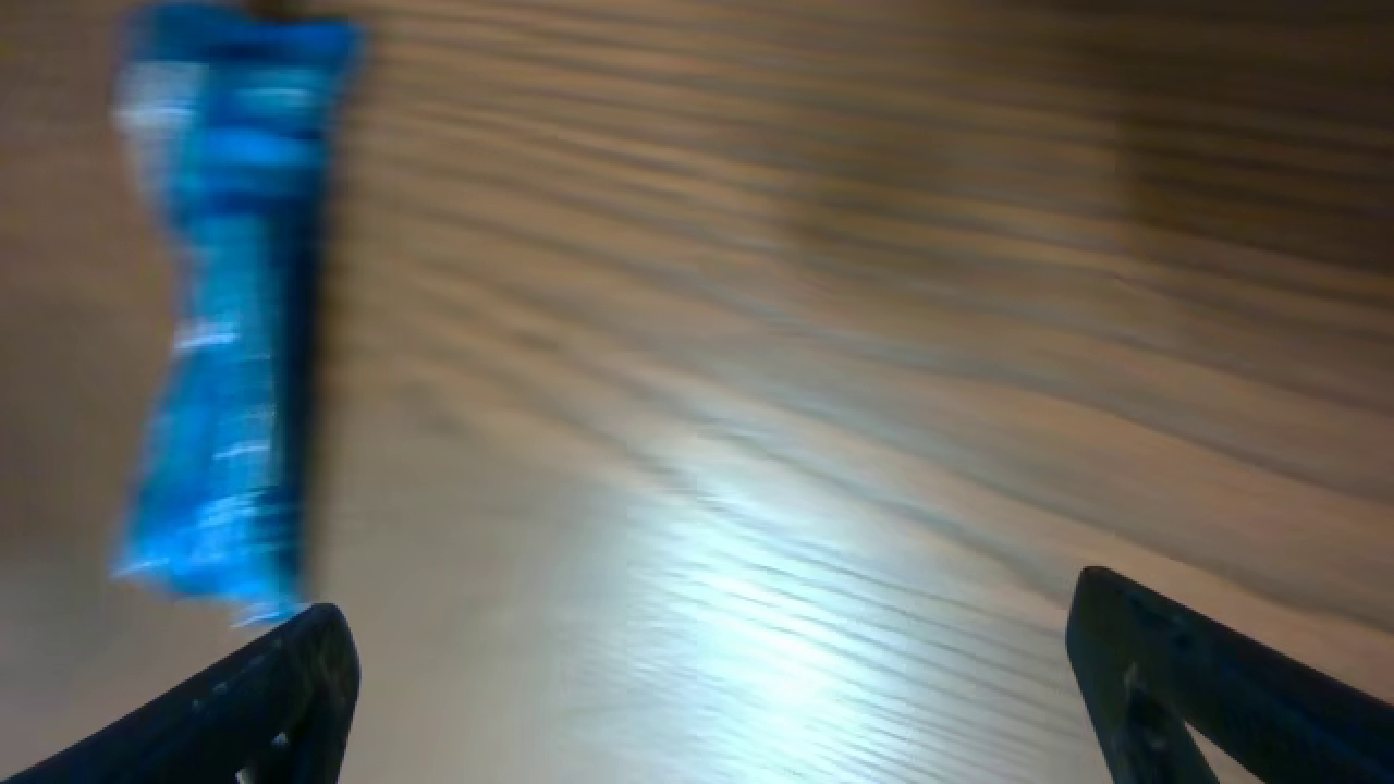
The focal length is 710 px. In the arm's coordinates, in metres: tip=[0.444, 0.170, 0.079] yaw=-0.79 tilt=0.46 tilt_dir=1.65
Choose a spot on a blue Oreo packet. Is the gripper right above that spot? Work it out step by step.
Blue Oreo packet: pixel (234, 77)
Where the gripper would land: (816, 484)
Error right in the picture ≈ -0.151 m
Error up in the picture ≈ 0.103 m
Picture right, in the arm's axes = (cos(yaw), sin(yaw)) = (cos(-0.79), sin(-0.79)) = (0.704, -0.710)
Picture up, in the arm's axes = (-sin(yaw), cos(yaw)) = (0.710, 0.704)
Move = error right × picture right + error up × picture up = -0.151 × (0.704, -0.710) + 0.103 × (0.710, 0.704) = (-0.033, 0.180) m
Target = tip + move = (0.444, 0.170) + (-0.033, 0.180) = (0.411, 0.350) m
Length of the move = √((-0.033)² + 0.180²) = 0.183 m
Lined up (within 0.02 m)? 0.183 ≥ 0.02, so no
